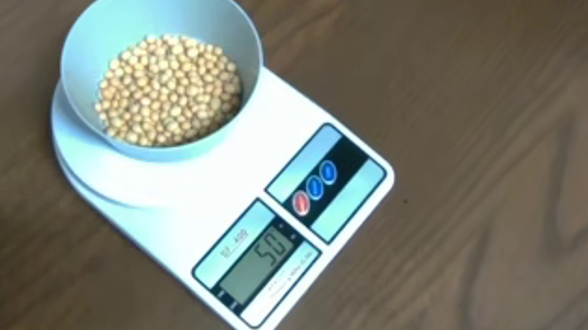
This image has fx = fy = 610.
Q1. How far would I have to move to get from the point at (x=406, y=206) to the point at (x=56, y=219) in a straight line?
(a) 10 inches (b) 7 inches
A1. (a)

Q2. Give the depth of the point at (x=566, y=28) relative to the camera.
(a) 34 inches (b) 20 inches
A2. (b)

Q3. Which object lies further away from the lens, the point at (x=361, y=81) or the point at (x=71, y=239)?
(a) the point at (x=361, y=81) (b) the point at (x=71, y=239)
A3. (a)

Q4. Give the depth of the point at (x=282, y=34) relative to the camera.
(a) 19 inches (b) 40 inches
A4. (a)

